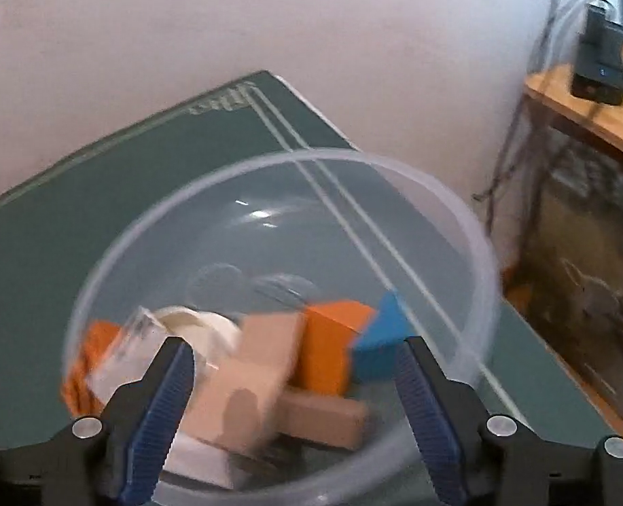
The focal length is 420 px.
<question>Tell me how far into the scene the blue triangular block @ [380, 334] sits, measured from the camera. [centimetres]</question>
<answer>I'd estimate 16.7 cm.</answer>
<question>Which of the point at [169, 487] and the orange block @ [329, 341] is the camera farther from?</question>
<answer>The orange block @ [329, 341] lies farther out.</answer>
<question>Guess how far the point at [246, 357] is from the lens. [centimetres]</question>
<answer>Estimated at 17.7 cm.</answer>
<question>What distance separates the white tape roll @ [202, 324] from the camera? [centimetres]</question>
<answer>Roughly 19.2 cm from the viewpoint.</answer>
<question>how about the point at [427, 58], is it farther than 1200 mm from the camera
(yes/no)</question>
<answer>No.</answer>
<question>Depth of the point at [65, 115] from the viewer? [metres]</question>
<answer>0.484 m or so.</answer>
